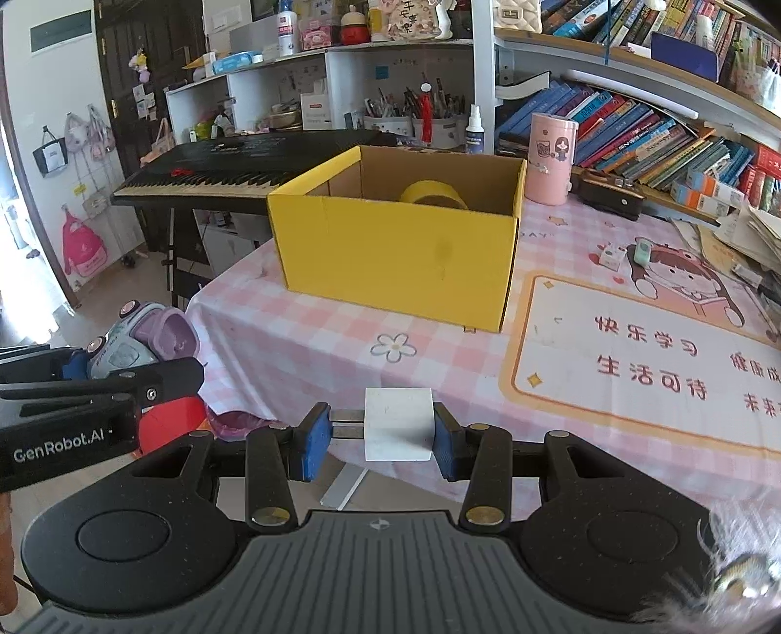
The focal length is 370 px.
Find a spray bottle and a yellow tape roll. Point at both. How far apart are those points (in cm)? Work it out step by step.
Spray bottle: pixel (474, 128), depth ≈ 55.0 cm
Yellow tape roll: pixel (432, 196), depth ≈ 40.4 cm
Difference in the image plane ≈ 21.7 cm
Depth difference = 55.0 − 40.4 = 14.6 cm
Straight-line distance = √(difference in the image plane² + depth difference²) = √(21.7² + 14.6²) = 26.2 cm
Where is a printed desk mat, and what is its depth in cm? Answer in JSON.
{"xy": [634, 351], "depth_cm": 29.3}
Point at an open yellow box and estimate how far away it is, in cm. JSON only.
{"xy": [395, 254], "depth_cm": 31.6}
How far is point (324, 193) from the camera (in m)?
0.422
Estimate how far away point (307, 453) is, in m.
0.095
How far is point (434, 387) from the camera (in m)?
0.287
